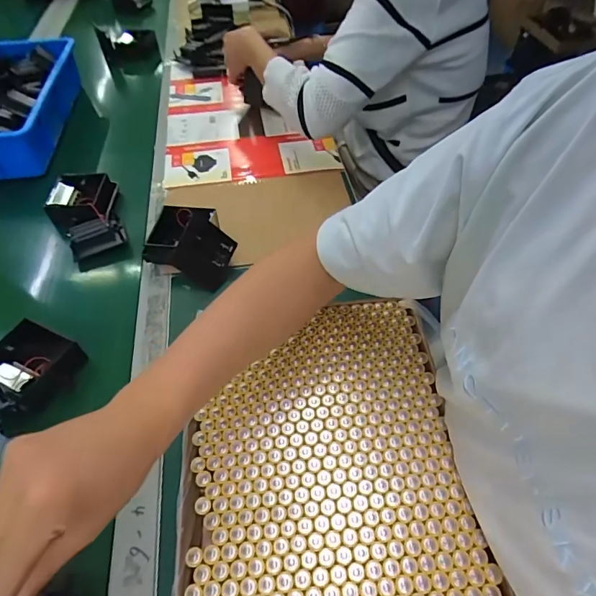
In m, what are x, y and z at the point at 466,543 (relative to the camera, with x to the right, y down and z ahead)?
(0.137, 0.200, 0.350)

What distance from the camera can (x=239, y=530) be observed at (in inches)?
14.03

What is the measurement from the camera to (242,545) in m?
0.35

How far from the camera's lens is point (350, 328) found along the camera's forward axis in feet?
1.59

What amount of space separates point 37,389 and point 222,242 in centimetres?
28.1

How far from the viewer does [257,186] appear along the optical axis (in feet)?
2.39

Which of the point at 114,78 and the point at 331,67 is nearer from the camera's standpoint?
the point at 331,67

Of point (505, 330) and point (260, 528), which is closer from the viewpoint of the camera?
point (505, 330)

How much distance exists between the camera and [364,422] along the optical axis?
0.41 metres

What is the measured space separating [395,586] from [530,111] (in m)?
0.35

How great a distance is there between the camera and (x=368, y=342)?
1.554 feet

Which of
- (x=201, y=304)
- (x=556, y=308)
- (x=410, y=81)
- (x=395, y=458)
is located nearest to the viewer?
(x=556, y=308)

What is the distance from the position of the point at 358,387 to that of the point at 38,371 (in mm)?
366

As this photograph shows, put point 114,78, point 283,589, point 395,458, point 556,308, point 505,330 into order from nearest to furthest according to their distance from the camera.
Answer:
point 556,308
point 505,330
point 283,589
point 395,458
point 114,78

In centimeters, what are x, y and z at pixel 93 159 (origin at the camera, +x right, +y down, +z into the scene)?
(-48.7, -32.9, 102.4)

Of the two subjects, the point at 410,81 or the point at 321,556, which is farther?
the point at 410,81

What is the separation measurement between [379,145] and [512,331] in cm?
69.3

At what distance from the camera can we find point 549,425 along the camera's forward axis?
9.26 inches

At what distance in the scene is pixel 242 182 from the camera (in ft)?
2.43

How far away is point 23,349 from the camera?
0.51m

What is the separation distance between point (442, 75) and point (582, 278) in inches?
26.58

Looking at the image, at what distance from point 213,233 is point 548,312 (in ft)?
1.43

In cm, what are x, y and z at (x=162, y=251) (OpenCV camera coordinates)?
(-18.5, -6.3, 58.7)
